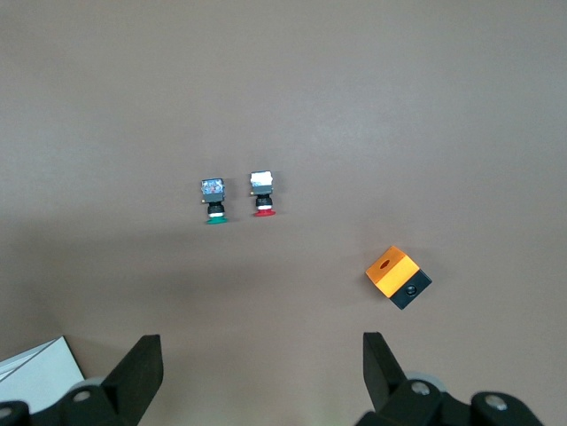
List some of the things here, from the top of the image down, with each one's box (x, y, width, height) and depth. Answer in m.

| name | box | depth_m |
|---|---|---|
| orange and black block | [366, 246, 65, 64] | 0.560 |
| white box | [0, 336, 84, 78] | 0.570 |

